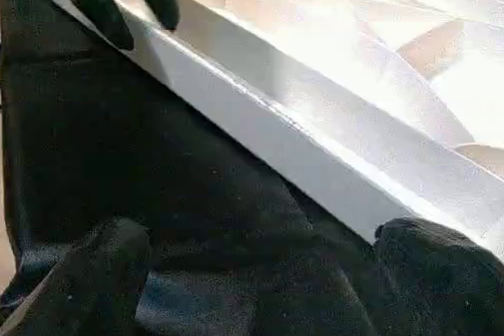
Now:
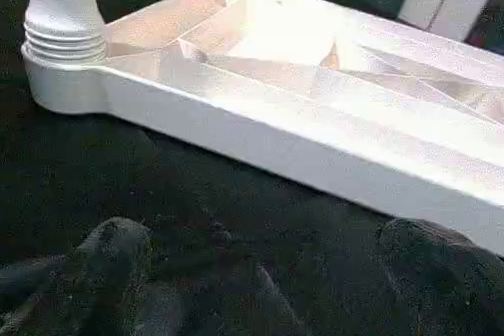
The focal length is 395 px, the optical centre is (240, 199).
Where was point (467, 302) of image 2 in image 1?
on the gripper
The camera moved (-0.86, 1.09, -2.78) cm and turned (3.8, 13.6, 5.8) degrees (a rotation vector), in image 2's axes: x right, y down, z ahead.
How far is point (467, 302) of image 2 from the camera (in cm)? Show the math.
Same point in image 1: it moves with the camera, so can't triangulate
Depth ≈ 7.2 cm
